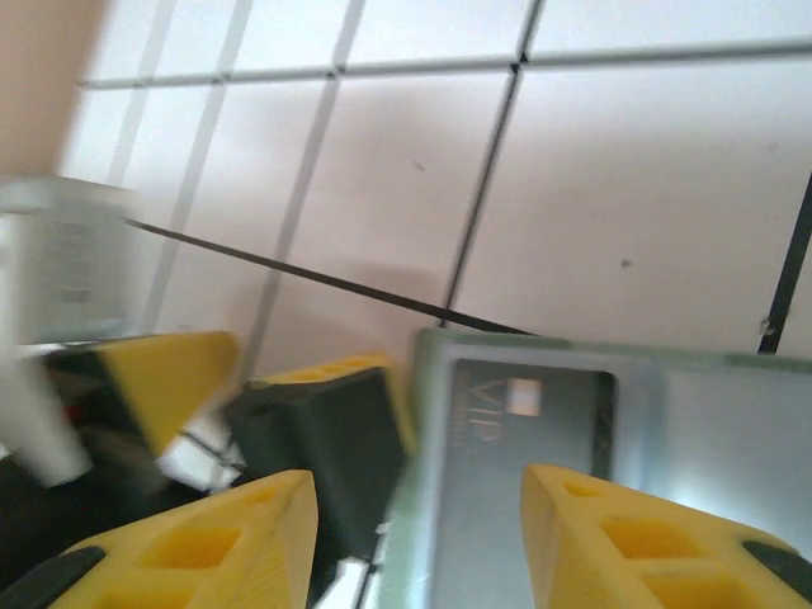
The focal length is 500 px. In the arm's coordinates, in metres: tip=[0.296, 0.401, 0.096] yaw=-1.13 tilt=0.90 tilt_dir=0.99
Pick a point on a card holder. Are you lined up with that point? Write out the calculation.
Card holder: pixel (723, 432)
Going straight down, the gripper lands at: (558, 471)
Offset right in the image ≈ 0.047 m
Offset up in the image ≈ 0.011 m
Image right, in the arm's axes = (cos(yaw), sin(yaw)) = (cos(-1.13), sin(-1.13)) = (0.427, -0.904)
Image up, in the arm's axes = (-sin(yaw), cos(yaw)) = (0.904, 0.427)
Move = offset right × image right + offset up × image up = 0.047 × (0.427, -0.904) + 0.011 × (0.904, 0.427) = (0.030, -0.038) m
Target = tip + move = (0.296, 0.401) + (0.030, -0.038) = (0.326, 0.363) m
Length of the move = √(0.030² + (-0.038)²) = 0.048 m
Lined up (within 0.02 m)? 0.048 ≥ 0.02, so no
